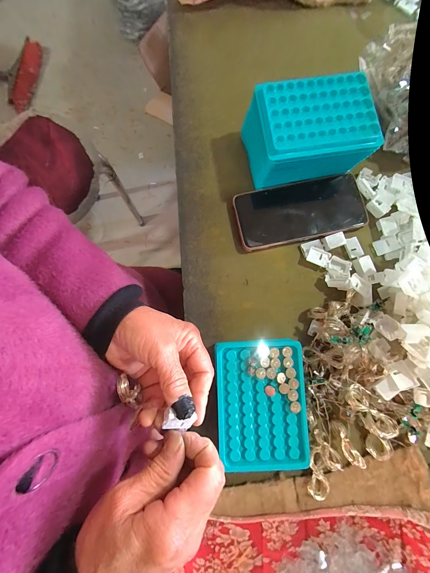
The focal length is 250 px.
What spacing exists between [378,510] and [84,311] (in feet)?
1.22

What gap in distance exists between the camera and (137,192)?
106.9cm

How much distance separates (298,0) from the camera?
1.217 feet

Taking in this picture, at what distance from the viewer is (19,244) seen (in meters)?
0.23

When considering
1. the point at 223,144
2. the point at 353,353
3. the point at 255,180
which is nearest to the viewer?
the point at 353,353

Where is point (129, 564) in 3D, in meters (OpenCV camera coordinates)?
(-0.053, 0.172, 0.155)

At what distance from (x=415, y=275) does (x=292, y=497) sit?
274 mm

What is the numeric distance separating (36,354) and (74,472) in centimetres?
11.3

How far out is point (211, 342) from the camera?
31.1 cm

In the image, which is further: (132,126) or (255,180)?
(132,126)

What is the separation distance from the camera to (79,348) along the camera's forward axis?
0.728ft

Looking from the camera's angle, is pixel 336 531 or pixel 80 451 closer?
pixel 80 451

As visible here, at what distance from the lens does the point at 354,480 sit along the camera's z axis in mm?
282

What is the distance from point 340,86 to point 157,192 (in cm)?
90.5

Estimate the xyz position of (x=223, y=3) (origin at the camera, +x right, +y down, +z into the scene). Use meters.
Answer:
(0.013, -0.437, 0.387)

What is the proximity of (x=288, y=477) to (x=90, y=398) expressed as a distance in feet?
0.77

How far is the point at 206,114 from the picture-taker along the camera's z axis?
0.36 metres

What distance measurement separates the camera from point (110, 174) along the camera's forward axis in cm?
68.4

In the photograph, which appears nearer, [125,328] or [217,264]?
[125,328]

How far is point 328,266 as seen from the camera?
0.32 m

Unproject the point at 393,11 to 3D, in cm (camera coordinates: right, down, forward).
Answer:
(28.0, -43.3, 39.4)

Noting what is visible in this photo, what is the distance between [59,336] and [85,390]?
0.178 feet

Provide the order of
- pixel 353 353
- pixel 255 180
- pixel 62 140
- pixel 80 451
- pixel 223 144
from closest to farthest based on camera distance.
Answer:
pixel 80 451
pixel 353 353
pixel 255 180
pixel 223 144
pixel 62 140
